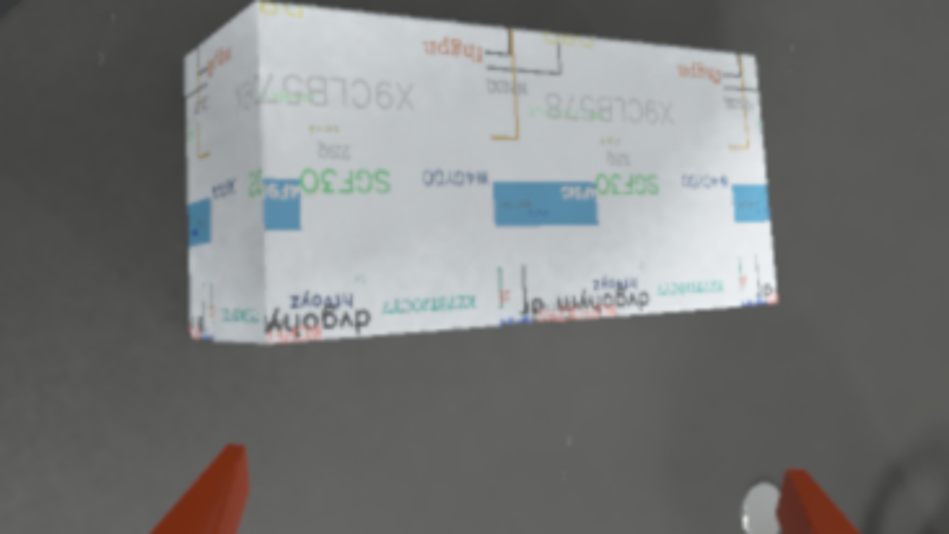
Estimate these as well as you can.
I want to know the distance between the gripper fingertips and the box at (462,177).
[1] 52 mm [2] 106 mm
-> 2
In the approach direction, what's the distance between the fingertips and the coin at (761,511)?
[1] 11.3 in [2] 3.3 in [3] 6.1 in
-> 3
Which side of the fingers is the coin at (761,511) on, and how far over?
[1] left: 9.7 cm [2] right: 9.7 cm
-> 2
